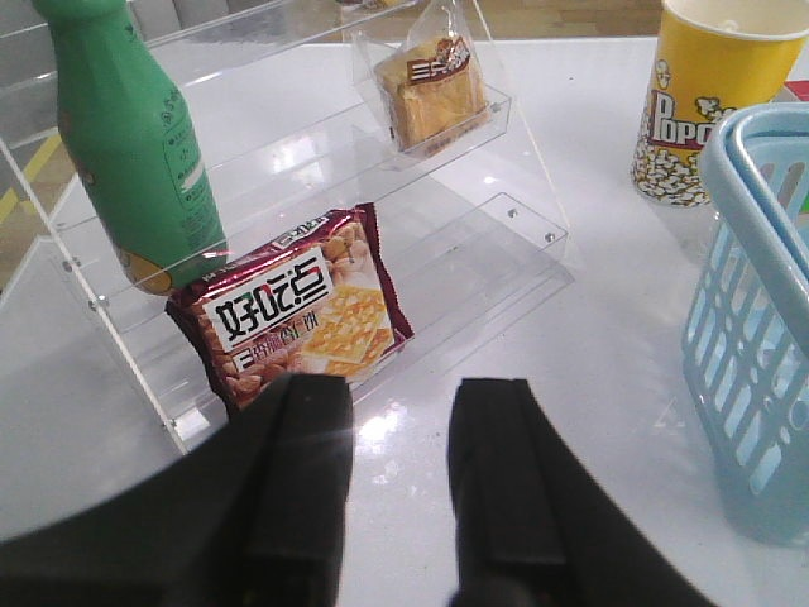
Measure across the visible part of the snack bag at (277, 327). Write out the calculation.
True size ≈ 13.5 cm
Edge pixels: (205, 363), (387, 275)
Size in the image = √((387 − 205)² + (363 − 275)²) = 202 px
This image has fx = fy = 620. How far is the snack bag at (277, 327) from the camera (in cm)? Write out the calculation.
Depth = focal length × true size ÷ size in the image = 620 × 13.5 ÷ 202 = 41.4 cm
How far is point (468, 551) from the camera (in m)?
0.08
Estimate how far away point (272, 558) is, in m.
0.07
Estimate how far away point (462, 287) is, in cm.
53.3
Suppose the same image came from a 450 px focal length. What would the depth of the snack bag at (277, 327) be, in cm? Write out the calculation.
Depth = focal length × true size ÷ size in the image = 450 × 13.5 ÷ 202 = 30.1 cm
